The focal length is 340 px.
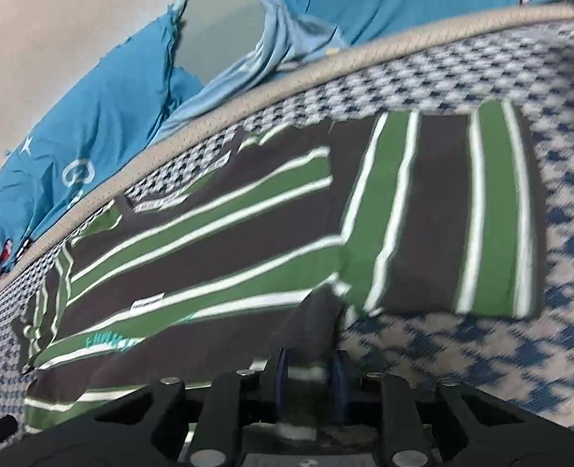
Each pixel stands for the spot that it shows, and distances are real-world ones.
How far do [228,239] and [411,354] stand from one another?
0.158 meters

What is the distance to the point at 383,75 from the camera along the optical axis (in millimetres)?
311

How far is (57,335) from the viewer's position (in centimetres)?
31.7

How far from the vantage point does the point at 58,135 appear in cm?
43.9

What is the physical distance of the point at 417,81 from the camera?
0.281m

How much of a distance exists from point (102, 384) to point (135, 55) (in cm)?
38.9

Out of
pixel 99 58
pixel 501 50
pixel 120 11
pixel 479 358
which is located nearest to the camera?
pixel 479 358

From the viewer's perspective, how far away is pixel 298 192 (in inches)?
9.67

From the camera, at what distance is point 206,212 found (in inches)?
11.38

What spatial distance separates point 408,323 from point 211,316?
125 millimetres

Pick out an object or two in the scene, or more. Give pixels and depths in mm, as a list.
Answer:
- shirt (222, 252): 251 mm

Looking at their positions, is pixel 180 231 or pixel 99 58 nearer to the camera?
pixel 180 231

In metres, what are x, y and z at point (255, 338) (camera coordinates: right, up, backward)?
(-0.018, -0.060, -0.191)

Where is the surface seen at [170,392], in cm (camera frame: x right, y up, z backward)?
(-3.1, -4.0, -7.8)

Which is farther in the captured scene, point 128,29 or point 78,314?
point 128,29

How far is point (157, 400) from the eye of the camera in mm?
73

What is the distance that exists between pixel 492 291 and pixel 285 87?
309 millimetres

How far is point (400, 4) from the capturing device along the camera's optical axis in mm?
324
